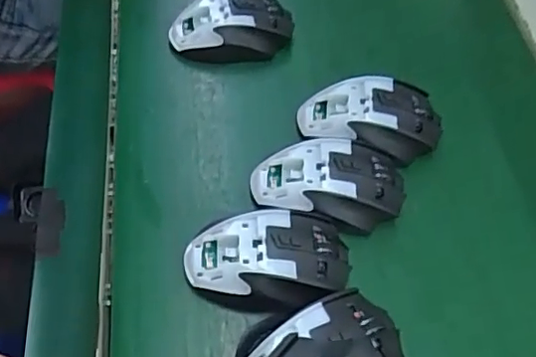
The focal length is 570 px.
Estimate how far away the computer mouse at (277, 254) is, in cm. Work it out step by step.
Edge pixels: (182, 260), (348, 260)
Real size ≈ 11.7 cm
Size in the image = 348 - 182 = 166 px
Distance = focal length × real size / size in the image = 570 × 11.7 / 166 = 40.2 cm
